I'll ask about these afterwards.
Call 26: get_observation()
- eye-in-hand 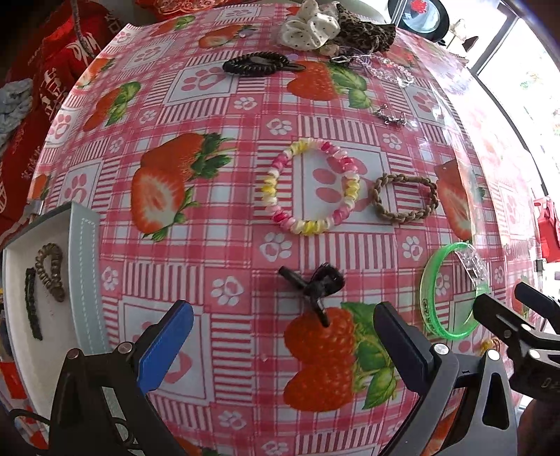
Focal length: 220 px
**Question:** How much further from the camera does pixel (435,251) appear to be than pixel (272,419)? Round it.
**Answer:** 3 centimeters.

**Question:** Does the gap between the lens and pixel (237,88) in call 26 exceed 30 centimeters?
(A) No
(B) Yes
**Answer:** A

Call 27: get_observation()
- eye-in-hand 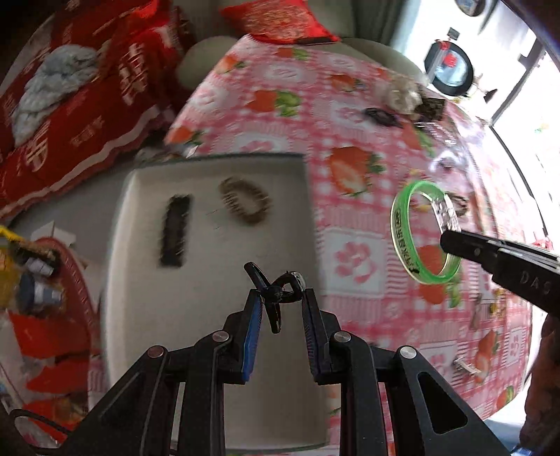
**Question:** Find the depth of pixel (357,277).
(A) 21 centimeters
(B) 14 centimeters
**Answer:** A

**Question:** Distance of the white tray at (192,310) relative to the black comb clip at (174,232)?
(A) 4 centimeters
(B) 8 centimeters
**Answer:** B

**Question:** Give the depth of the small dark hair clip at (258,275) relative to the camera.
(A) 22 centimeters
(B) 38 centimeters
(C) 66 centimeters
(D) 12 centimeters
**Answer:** D

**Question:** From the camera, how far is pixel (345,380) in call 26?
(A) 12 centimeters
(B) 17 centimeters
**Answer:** A

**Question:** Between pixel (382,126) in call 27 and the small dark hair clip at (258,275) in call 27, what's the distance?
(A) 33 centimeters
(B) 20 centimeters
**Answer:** A

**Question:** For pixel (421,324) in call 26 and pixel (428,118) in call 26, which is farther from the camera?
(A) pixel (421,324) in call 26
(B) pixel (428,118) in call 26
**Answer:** B

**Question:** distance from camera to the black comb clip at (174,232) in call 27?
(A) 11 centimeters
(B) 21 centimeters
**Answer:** B

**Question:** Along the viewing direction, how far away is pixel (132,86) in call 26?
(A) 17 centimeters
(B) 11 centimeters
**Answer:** A

